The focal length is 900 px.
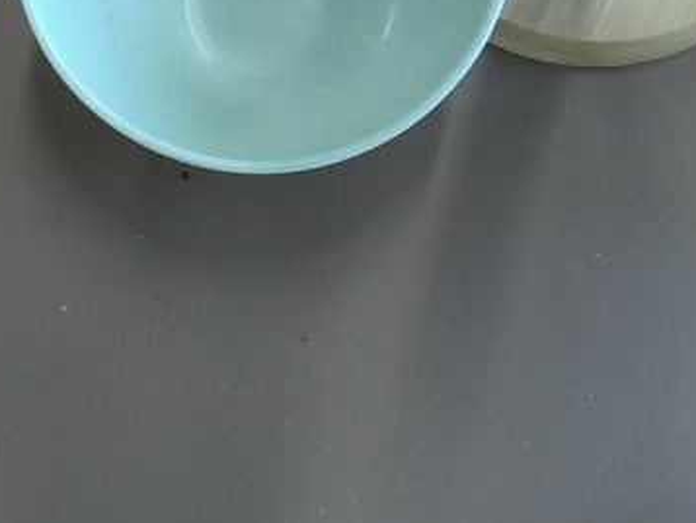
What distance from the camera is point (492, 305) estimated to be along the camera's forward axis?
0.960ft

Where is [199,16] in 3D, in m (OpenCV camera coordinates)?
(-0.048, -0.079, 0.289)

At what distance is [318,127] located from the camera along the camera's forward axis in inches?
10.38

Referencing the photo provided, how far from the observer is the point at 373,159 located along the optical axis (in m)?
0.294

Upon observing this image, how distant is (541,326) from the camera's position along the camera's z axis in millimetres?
293

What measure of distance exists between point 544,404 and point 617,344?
0.099 feet

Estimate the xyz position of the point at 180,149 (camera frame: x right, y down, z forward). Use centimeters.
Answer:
(-4.4, -3.0, 23.5)

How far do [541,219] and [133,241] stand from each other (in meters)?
0.132

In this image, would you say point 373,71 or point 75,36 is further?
point 373,71

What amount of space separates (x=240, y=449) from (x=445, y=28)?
0.471ft

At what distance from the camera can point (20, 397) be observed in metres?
0.284

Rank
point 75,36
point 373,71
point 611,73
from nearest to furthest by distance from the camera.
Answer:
point 75,36, point 373,71, point 611,73

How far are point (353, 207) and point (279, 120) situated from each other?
0.038m

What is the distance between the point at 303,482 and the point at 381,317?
0.192 ft

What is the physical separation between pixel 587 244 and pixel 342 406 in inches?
3.72

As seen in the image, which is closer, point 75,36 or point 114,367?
point 75,36

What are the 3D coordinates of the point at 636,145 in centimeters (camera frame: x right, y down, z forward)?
(9.3, -3.7, 29.8)

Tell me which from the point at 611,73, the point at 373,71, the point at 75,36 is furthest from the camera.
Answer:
the point at 611,73

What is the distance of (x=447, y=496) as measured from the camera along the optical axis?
0.288 m

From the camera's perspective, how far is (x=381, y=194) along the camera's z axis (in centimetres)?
29.3

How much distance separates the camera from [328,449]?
0.943 ft

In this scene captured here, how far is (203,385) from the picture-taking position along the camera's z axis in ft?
0.941

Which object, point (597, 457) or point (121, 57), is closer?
point (121, 57)
